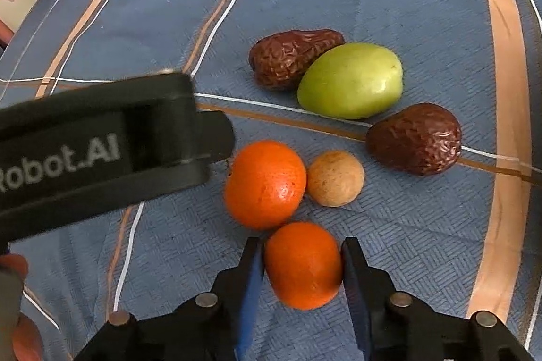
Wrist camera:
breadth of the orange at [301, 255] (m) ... 0.029
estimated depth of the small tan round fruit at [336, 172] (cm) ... 12.1
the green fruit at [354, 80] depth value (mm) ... 121
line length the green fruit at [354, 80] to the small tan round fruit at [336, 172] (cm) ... 4.1
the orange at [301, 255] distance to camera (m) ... 0.104
